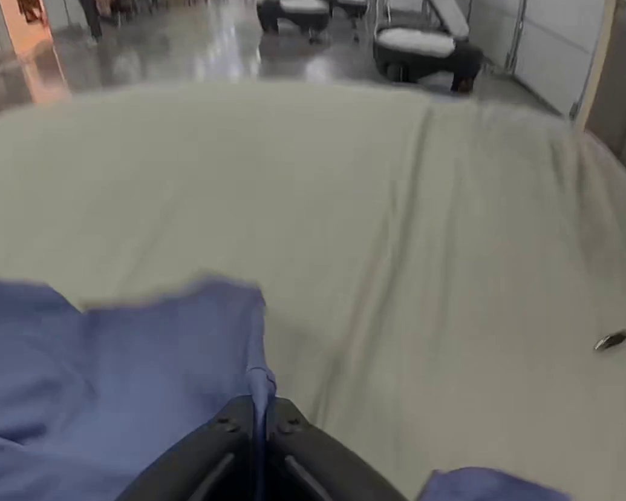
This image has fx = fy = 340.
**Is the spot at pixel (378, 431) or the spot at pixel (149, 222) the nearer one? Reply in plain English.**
It looks like the spot at pixel (378, 431) is nearer.

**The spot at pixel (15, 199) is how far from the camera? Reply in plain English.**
It's roughly 14.7in from the lens.

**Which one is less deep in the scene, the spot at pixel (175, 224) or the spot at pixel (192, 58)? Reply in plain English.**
Pretty sure it's the spot at pixel (175, 224).

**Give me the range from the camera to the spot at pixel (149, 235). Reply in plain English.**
Close to 13.2in.

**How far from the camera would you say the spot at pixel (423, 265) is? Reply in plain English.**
13.0in or so.

